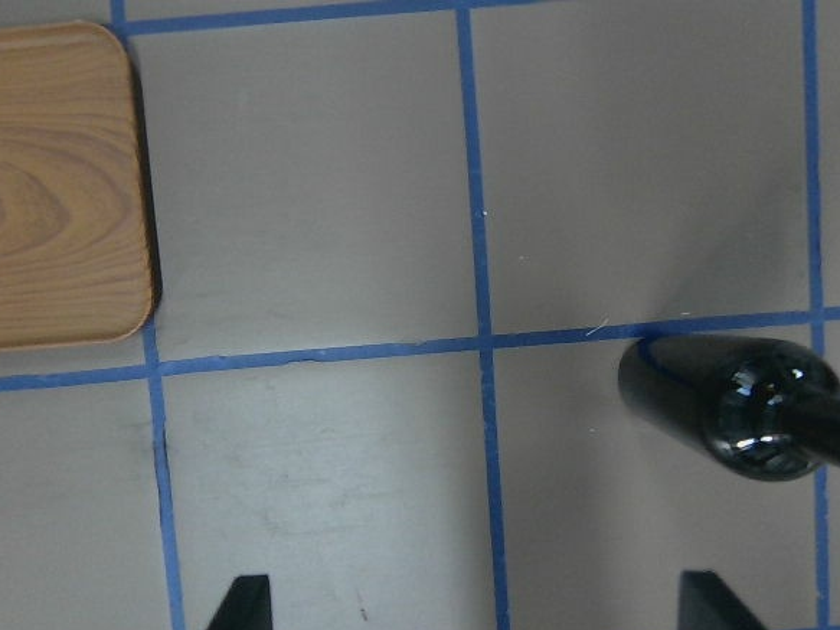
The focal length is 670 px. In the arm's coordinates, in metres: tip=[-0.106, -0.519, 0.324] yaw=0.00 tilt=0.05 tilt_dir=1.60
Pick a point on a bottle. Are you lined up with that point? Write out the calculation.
Bottle: at (758, 402)
Spot straight below the gripper: (437, 401)
Offset right in the picture ~ 0.150 m
Offset up in the picture ~ 0.021 m
Picture right, in the arm's axes = (cos(yaw), sin(yaw)) = (cos(0.00), sin(0.00)) = (1.000, 0.000)
Picture up, in the arm's axes = (-sin(yaw), cos(yaw)) = (0.000, 1.000)
Move = offset right * picture right + offset up * picture up = 0.150 * (1.000, 0.000) + 0.021 * (0.000, 1.000) = (0.150, 0.021) m
Target = tip + move = (-0.106, -0.519) + (0.150, 0.021) = (0.044, -0.498) m
Length of the move = sqrt(0.150**2 + 0.021**2) = 0.151 m
Lined up (within 0.02 m)? 0.151 >= 0.02, so no
